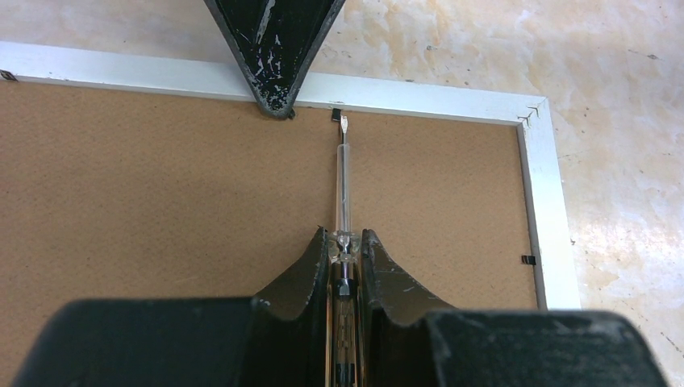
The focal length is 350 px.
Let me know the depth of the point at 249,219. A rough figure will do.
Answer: ~16 centimeters
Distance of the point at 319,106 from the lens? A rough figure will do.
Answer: ~18 centimeters
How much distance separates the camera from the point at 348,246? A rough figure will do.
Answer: ~14 centimeters
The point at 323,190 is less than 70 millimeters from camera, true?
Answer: nope
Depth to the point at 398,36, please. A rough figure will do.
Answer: ~22 centimeters
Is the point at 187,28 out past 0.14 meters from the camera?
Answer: yep
